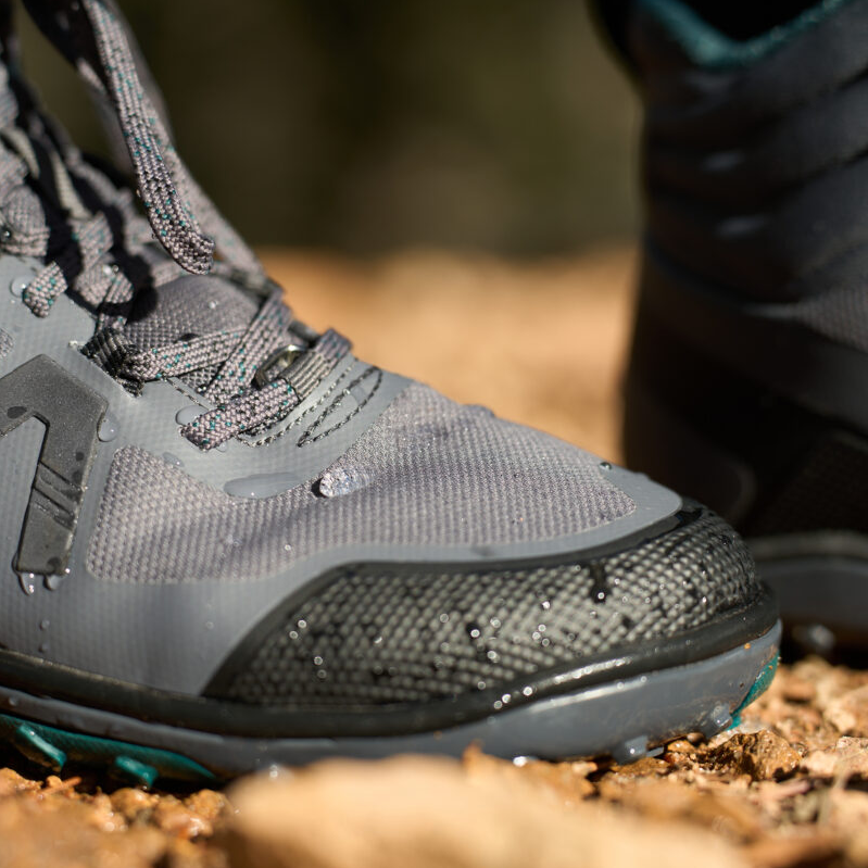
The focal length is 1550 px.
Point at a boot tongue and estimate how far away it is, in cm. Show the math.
Position in the image: (188, 311)
Opposite edges: (122, 326), (253, 299)
Size in the image = sqrt((253 - 122)**2 + (326 - 299)**2) = 134 px
Real size ~ 2.4 cm
Distance = focal length * real size / size in the image = 1550 * 2.4 / 134 = 27.8 cm
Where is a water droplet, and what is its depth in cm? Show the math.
Position in the image: (262, 486)
Opposite edges: (223, 490), (300, 481)
Size in the image = sqrt((300 - 223)**2 + (490 - 481)**2) = 78 px
Real size ~ 1.3 cm
Distance = focal length * real size / size in the image = 1550 * 1.3 / 78 = 25.8 cm
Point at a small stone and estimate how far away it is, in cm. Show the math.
Position in the image: (757, 756)
Opposite edges: (711, 753), (799, 758)
Size in the image = sqrt((799 - 711)**2 + (758 - 753)**2) = 88 px
Real size ~ 1.5 cm
Distance = focal length * real size / size in the image = 1550 * 1.5 / 88 = 26.4 cm
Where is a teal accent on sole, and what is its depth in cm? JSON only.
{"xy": [73, 746], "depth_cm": 25.5}
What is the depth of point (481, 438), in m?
0.272
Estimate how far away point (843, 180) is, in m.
0.311
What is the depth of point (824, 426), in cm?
32.2
